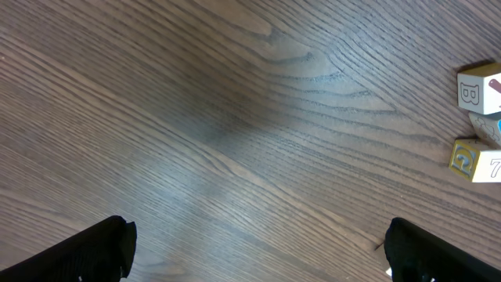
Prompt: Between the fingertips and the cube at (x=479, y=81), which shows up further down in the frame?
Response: the fingertips

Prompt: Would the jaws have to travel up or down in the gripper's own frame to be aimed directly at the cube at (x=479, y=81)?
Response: up

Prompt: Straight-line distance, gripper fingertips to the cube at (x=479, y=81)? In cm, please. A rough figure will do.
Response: about 22 centimetres

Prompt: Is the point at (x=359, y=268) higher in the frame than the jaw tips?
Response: no

